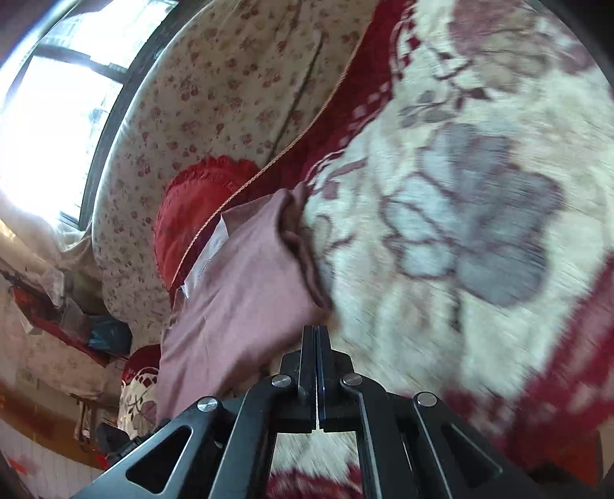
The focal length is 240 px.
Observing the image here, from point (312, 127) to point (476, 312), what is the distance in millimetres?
378

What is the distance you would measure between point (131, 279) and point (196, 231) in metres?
0.552

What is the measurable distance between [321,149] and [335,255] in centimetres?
23.3

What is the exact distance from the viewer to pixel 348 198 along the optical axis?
0.701ft

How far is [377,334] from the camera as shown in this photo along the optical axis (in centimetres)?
14.0

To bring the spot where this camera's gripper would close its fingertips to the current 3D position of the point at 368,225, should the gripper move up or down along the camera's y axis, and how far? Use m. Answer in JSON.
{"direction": "up", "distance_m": 0.072}

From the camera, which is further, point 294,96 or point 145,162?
point 145,162

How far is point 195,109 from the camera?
433 mm

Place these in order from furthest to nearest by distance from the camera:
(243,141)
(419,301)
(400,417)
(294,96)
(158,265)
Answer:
(158,265), (243,141), (294,96), (419,301), (400,417)

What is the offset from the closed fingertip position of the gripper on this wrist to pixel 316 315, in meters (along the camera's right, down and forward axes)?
(0.004, -0.003, 0.049)

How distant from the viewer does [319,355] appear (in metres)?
0.096

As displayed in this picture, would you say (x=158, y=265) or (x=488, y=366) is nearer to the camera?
(x=488, y=366)

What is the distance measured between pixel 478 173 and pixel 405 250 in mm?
74

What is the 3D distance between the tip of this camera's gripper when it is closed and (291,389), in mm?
54

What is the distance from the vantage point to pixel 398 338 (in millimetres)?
130

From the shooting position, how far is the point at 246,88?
420 mm

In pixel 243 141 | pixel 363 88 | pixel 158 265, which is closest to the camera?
pixel 363 88

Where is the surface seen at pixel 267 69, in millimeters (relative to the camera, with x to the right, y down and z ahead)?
(-95, -464, 389)

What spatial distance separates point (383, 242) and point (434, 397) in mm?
120

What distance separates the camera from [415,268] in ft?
0.459

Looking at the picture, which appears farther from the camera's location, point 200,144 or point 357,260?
point 200,144

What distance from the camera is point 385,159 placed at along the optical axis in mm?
200

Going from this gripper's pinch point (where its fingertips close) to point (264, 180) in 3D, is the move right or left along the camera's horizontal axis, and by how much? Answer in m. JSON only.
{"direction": "left", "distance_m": 0.079}

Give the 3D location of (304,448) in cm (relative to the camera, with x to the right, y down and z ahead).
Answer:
(-0.4, 13.3, 14.2)

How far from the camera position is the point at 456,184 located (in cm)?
12.4

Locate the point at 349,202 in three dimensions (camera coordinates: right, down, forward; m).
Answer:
(0.038, -0.063, 0.209)

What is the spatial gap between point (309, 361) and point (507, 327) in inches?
4.02
